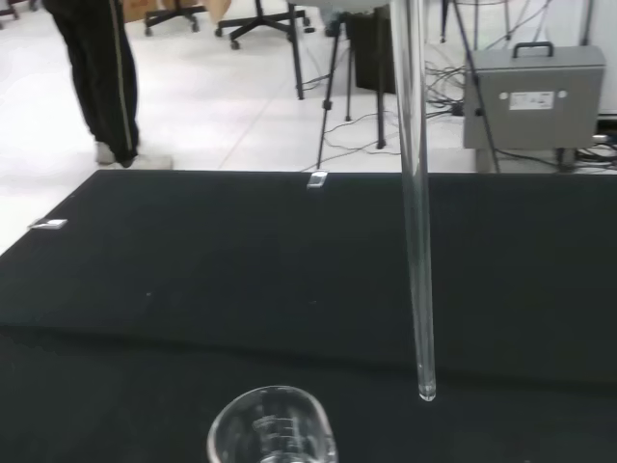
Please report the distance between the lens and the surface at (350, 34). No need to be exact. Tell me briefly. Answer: Approximately 10 ft.
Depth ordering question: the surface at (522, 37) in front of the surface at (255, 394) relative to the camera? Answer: No
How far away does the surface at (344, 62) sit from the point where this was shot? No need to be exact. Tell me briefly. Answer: Around 11 ft.
